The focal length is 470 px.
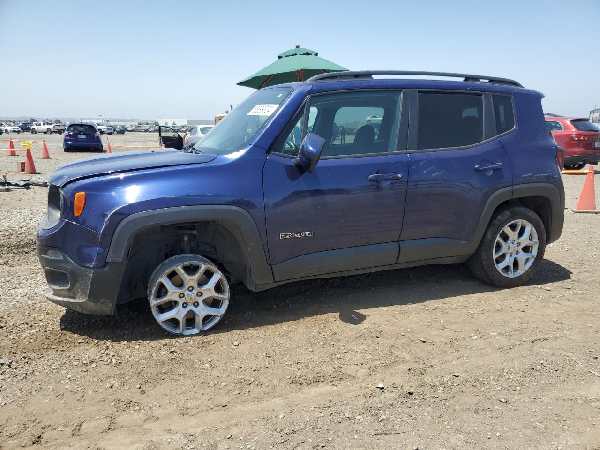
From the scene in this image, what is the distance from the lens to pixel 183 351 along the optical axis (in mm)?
3355

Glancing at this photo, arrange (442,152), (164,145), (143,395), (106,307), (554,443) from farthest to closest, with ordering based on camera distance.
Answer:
(164,145) > (442,152) > (106,307) > (143,395) > (554,443)

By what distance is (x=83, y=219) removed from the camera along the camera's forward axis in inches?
128

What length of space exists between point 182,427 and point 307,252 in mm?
1645

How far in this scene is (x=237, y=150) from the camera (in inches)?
145

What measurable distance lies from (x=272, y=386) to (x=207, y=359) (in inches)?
22.5

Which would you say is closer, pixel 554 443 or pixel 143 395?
pixel 554 443

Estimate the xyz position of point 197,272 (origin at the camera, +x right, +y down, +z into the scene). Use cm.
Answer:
(-78, 36, 354)

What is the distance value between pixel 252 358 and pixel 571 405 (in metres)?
2.00

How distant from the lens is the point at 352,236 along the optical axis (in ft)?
12.7

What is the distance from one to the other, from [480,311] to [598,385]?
1173 millimetres

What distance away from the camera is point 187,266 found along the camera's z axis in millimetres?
3590

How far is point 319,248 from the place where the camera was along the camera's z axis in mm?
3783

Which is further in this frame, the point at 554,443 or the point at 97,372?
the point at 97,372

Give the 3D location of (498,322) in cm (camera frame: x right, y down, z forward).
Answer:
(164, 80, 384)

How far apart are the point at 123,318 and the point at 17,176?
11.1 metres

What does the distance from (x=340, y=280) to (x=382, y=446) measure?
2469 millimetres

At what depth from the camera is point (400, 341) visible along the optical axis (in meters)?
3.51

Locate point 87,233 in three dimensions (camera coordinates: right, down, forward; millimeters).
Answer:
(-1480, 57, 3260)

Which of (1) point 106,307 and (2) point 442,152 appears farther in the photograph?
(2) point 442,152

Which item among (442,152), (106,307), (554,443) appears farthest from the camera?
(442,152)

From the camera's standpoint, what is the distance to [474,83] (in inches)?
176

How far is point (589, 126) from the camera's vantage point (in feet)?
48.4
